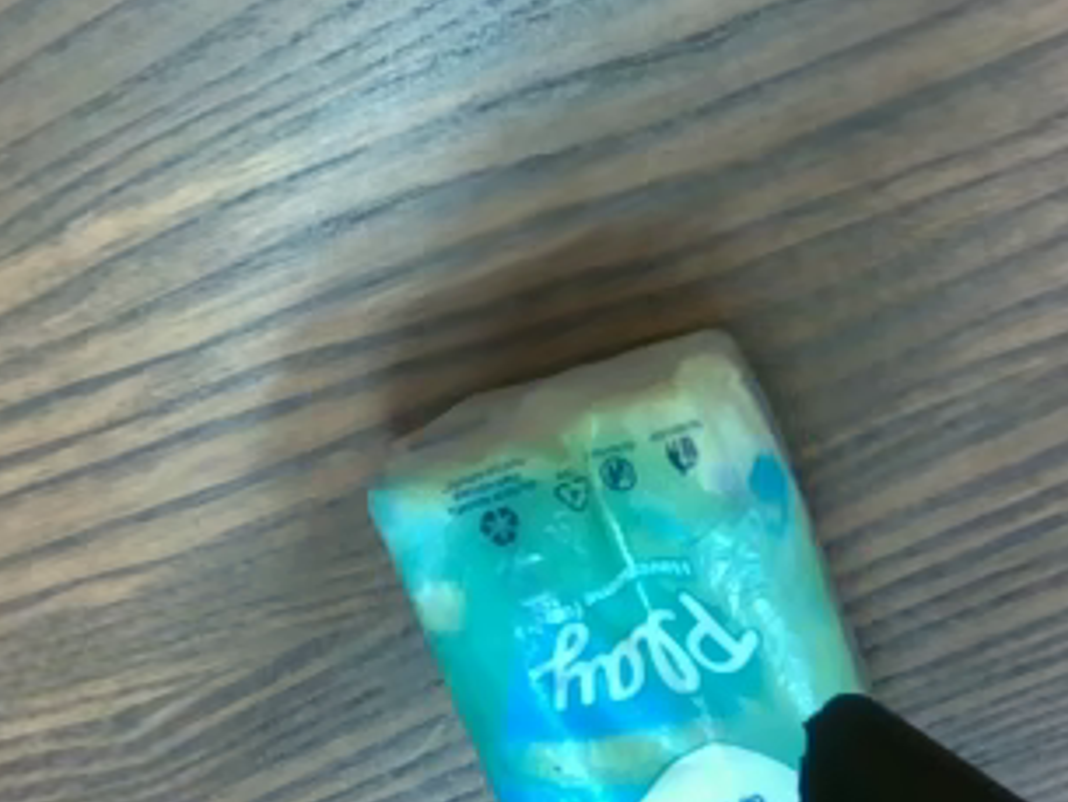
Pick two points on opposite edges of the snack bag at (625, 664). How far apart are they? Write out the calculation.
True span ≈ 4.8 cm
Endpoints: (472, 730), (826, 578)
Apparent span = √((826 - 472)² + (730 - 578)²) = 385 px
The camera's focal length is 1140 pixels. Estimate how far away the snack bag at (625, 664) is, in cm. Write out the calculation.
Distance from the camera = focal length × true span / apparent span = 1140 × 4.8 / 385 = 14.2 cm
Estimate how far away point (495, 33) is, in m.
0.158
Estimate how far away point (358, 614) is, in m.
0.174
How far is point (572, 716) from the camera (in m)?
0.142
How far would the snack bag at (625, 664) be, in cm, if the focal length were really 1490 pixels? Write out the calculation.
Distance from the camera = focal length × true span / apparent span = 1490 × 4.8 / 385 = 18.6 cm
